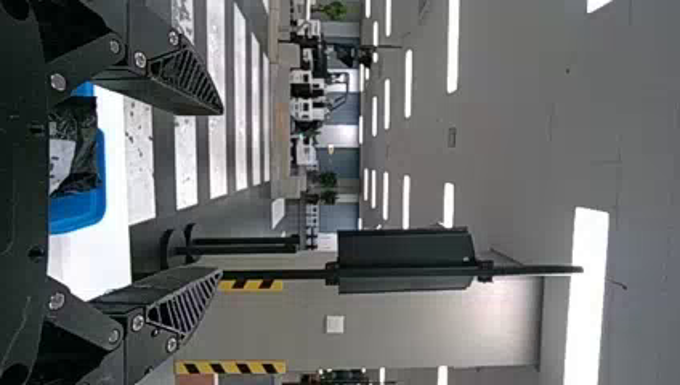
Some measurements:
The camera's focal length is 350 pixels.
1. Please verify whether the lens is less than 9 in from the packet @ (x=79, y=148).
nope
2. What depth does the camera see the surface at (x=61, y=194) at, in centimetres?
Around 41.3 cm.
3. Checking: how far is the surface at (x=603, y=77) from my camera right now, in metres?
About 1.908 m from the camera.
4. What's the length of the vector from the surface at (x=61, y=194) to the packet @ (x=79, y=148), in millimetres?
60 mm or so.
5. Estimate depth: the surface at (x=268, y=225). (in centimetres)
Its depth is about 590.3 cm.
